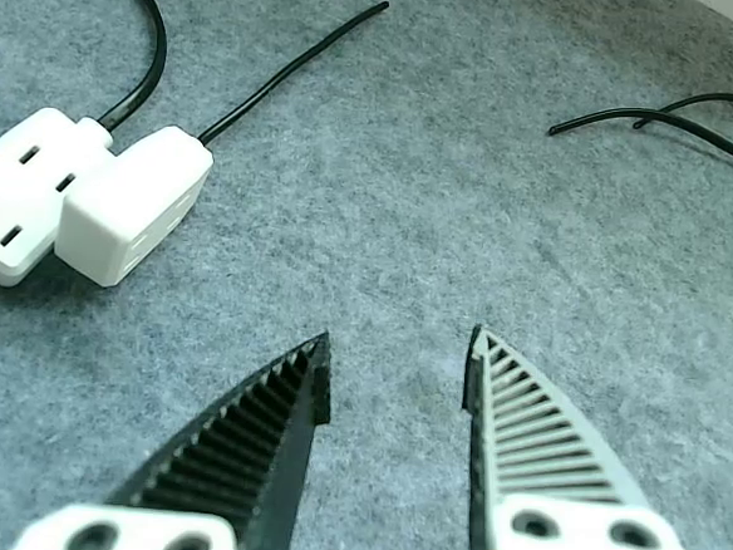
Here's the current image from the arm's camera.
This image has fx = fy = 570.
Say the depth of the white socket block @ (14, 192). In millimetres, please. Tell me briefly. About 157 mm from the camera.
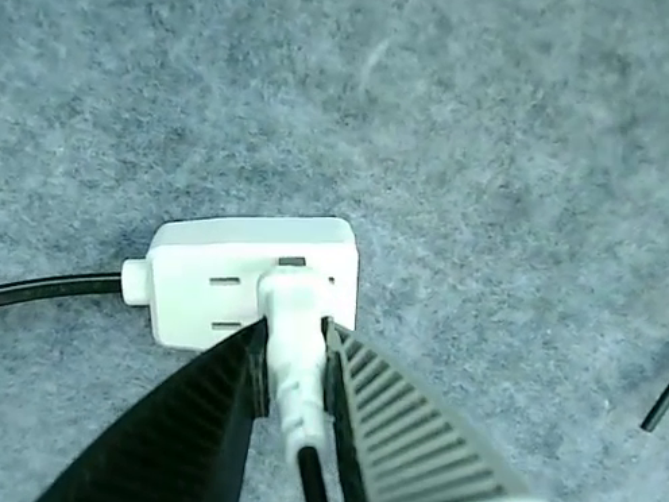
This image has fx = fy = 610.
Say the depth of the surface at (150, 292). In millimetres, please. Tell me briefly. About 143 mm from the camera.
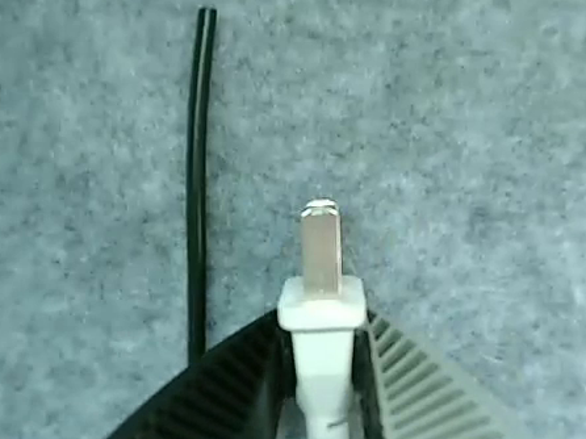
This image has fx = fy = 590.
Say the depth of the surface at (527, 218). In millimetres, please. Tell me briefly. About 146 mm from the camera.
